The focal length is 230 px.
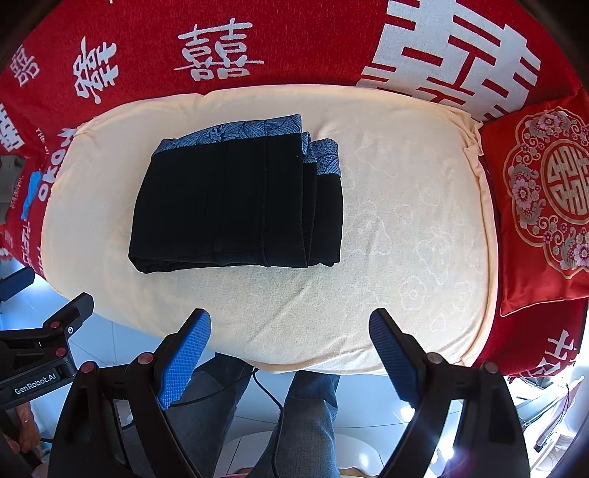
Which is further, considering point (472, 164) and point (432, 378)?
point (472, 164)

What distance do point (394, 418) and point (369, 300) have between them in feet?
3.004

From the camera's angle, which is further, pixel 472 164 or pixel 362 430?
pixel 362 430

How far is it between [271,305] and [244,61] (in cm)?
42.9

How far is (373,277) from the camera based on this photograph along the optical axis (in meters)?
0.298

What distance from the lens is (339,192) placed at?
0.890ft

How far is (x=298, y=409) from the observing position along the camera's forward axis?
0.424 m

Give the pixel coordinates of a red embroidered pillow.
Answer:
(545, 206)

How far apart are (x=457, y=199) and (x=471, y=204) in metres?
0.035

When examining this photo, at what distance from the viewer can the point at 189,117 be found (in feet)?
1.265

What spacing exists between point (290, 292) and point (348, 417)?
2.760 ft

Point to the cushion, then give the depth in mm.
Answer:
[405,228], 301 mm

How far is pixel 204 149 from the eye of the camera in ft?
0.907

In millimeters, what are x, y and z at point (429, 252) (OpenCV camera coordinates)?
(210, 4, 294)

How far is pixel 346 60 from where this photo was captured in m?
0.280

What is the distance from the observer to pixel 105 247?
13.69 inches

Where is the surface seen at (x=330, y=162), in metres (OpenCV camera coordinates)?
(0.053, -0.112, 0.271)

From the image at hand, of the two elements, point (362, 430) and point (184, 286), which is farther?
point (362, 430)

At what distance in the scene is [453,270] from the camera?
0.288m
